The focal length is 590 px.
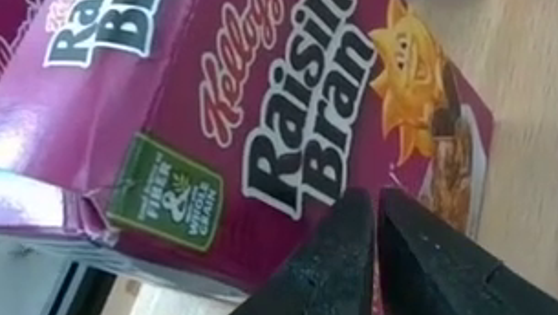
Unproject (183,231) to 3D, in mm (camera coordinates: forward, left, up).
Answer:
(91, 14, -11)

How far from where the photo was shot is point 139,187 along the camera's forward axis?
84 millimetres

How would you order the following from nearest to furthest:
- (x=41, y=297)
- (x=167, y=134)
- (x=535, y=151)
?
(x=167, y=134)
(x=535, y=151)
(x=41, y=297)

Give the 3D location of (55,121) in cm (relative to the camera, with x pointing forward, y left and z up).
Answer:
(8.5, 3.1, 0.5)

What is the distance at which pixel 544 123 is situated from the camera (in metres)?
0.174

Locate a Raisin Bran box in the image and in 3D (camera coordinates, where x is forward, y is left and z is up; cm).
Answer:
[225,105], at (9.4, 0.8, 0.8)

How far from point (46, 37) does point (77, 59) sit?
0.010m

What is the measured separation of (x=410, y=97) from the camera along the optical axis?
0.444 feet

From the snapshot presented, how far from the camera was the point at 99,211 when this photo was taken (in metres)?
0.081

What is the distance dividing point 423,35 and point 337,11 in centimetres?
3.4

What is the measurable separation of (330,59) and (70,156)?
52mm

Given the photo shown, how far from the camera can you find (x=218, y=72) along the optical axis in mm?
92

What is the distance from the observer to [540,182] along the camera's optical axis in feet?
0.552

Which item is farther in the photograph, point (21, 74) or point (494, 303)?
point (21, 74)

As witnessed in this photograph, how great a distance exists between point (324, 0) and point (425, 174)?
0.181 feet

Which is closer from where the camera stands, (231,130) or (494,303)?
(494,303)

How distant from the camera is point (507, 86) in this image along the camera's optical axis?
18.4 cm

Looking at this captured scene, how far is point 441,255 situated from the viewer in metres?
0.077
